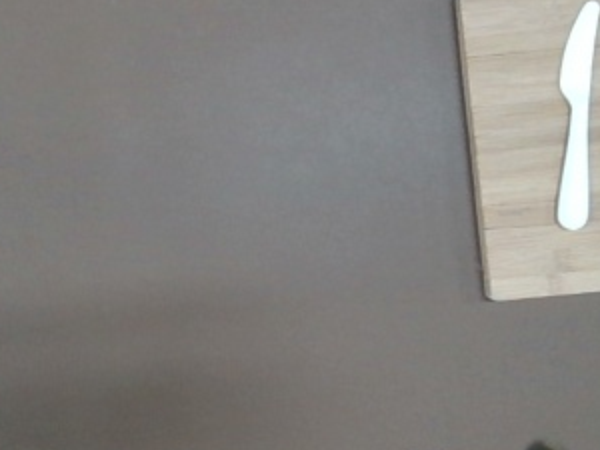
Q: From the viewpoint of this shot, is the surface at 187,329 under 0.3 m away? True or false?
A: false
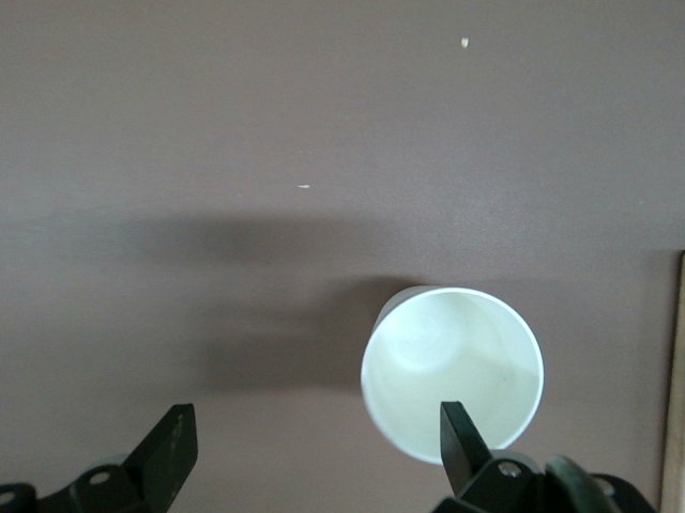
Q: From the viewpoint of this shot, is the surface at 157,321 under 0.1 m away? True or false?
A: false
